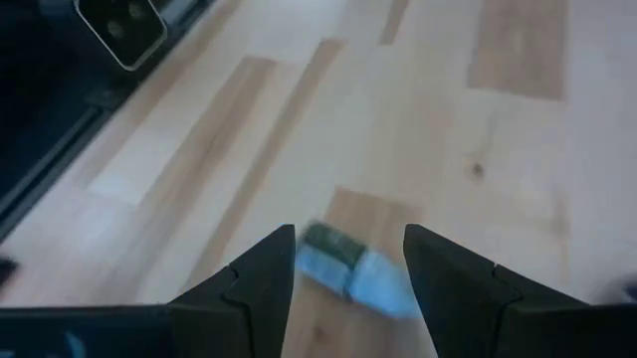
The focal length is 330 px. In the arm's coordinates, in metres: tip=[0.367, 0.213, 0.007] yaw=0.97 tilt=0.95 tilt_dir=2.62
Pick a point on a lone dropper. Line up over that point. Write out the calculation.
Lone dropper: pixel (350, 268)
Where the gripper would land: (350, 239)
Gap right in the picture ~ 0.000 m
Gap up in the picture ~ -0.011 m
Picture right, in the arm's axes = (cos(yaw), sin(yaw)) = (cos(0.97), sin(0.97)) = (0.565, 0.825)
Picture up, in the arm's axes = (-sin(yaw), cos(yaw)) = (-0.825, 0.565)
Move = gap right * picture right + gap up * picture up = 0.000 * (0.565, 0.825) + (-0.011) * (-0.825, 0.565) = (0.009, -0.006) m
Goal = tip + move = (0.367, 0.213) + (0.009, -0.006) = (0.376, 0.207) m
Length of the move = sqrt(0.009**2 + (-0.006)**2) = 0.011 m
Lined up before the move (within 0.02 m)? 0.011 < 0.02, so yes
